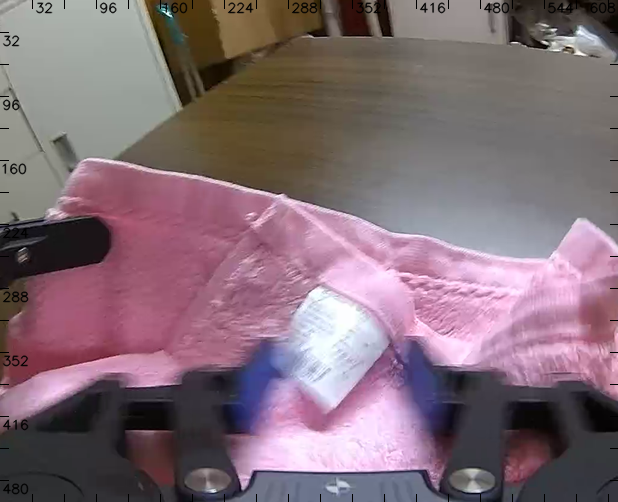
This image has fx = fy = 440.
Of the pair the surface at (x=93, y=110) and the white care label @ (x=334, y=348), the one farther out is the surface at (x=93, y=110).
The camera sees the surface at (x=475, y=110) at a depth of thirty-three centimetres.
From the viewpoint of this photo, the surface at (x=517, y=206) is twenty-four centimetres away.
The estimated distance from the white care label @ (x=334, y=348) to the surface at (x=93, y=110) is one hundred nine centimetres.
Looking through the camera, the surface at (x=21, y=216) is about ninety-three centimetres away.
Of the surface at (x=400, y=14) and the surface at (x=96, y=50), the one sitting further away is the surface at (x=400, y=14).
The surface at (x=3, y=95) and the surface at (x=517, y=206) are one hundred five centimetres apart.
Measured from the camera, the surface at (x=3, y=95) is eighty centimetres away.
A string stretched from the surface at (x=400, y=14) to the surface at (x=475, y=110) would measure one hundred twenty-seven centimetres.
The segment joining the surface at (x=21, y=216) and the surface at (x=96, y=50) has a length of forty-five centimetres.
